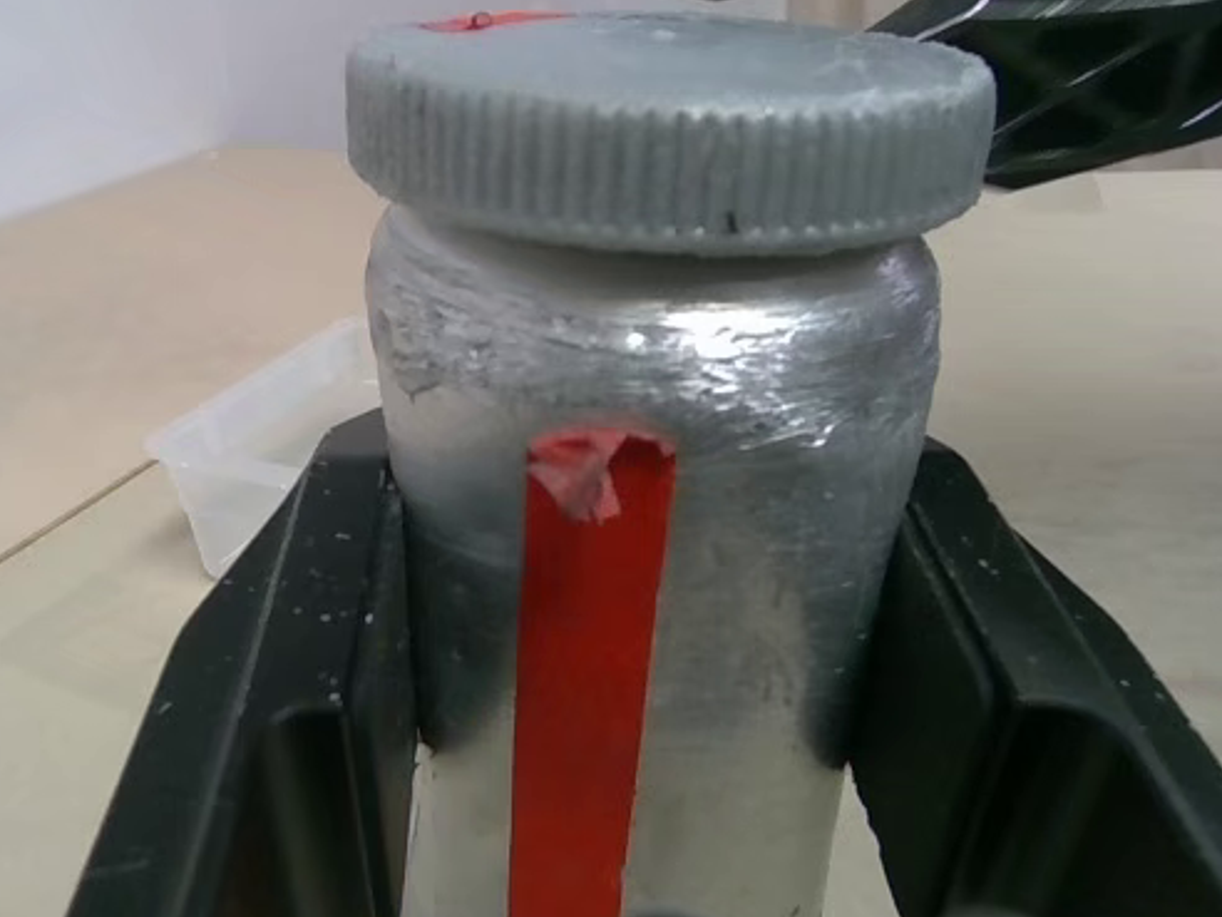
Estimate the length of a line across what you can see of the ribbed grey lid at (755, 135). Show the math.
Real size ≈ 4.1 cm
Opposite edges: (349, 125), (988, 141)
Size in the image = √((988 - 349)² + (141 - 125)²) = 639 px
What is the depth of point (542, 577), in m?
0.064
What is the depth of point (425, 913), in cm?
8.6
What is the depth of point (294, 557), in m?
0.069
